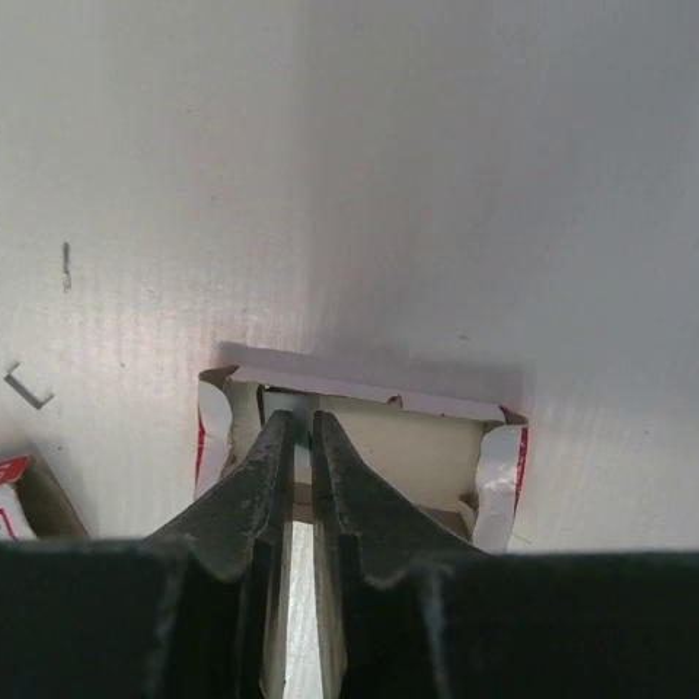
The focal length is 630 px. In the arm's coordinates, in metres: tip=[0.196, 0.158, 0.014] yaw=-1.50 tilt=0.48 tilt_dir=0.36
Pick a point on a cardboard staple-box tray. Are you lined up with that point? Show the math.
Cardboard staple-box tray: at (2, 501)
Going straight down, the gripper lands at: (308, 400)
Error right in the picture: about -0.080 m
Error up in the picture: about -0.028 m
Picture right, in the arm's axes = (cos(yaw), sin(yaw)) = (cos(-1.50), sin(-1.50)) = (0.071, -0.997)
Picture up, in the arm's axes = (-sin(yaw), cos(yaw)) = (0.997, 0.071)
Move = error right * picture right + error up * picture up = -0.080 * (0.071, -0.997) + (-0.028) * (0.997, 0.071) = (-0.034, 0.078) m
Target = tip + move = (0.196, 0.158) + (-0.034, 0.078) = (0.162, 0.236) m
Length of the move = sqrt((-0.034)^2 + 0.078^2) = 0.085 m
Lined up (within 0.02 m)? 0.085 >= 0.02, so no
